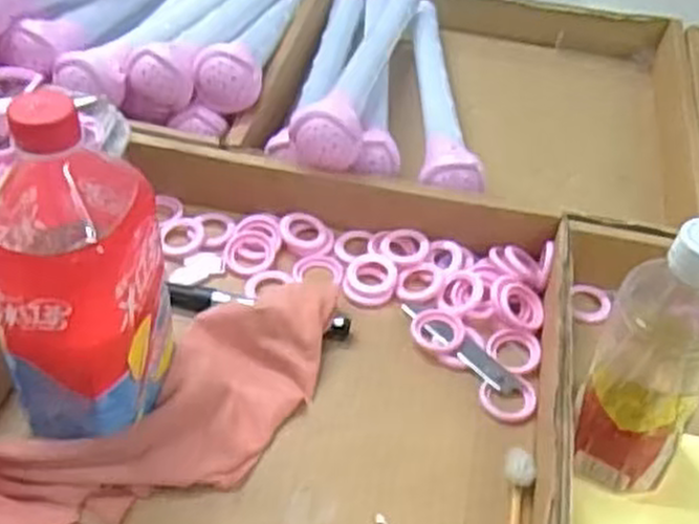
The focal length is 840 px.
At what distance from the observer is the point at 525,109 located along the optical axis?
2.636 feet

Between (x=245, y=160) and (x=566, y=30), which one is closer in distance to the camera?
(x=245, y=160)

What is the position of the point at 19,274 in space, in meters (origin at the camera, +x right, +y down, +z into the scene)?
(-0.159, 0.006, 0.412)

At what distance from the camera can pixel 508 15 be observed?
0.873 metres

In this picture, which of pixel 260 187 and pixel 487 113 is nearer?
pixel 260 187

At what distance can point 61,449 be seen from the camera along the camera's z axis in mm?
487

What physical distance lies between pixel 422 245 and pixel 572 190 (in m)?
0.168

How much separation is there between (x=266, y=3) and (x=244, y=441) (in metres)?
0.448

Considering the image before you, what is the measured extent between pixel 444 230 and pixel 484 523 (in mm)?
232

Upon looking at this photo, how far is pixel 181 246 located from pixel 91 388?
0.639ft

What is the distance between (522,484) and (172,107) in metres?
0.402

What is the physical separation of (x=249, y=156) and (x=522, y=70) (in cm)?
35.5

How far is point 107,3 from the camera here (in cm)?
76.6

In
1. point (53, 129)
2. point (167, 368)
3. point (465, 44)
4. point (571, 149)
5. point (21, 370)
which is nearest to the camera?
point (53, 129)

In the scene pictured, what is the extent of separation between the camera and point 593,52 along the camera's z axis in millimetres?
881

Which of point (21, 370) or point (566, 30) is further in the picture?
point (566, 30)

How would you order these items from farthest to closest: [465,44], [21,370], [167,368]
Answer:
[465,44] > [167,368] > [21,370]

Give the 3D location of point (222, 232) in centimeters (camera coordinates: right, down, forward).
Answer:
(-9.7, -2.3, 64.7)

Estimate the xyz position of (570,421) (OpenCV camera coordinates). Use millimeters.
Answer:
(128, 93, 482)

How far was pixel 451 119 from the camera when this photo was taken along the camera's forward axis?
724 mm

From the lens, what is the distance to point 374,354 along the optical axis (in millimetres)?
574

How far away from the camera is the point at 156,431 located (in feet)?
1.642

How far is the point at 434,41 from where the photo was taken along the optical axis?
2.697 feet
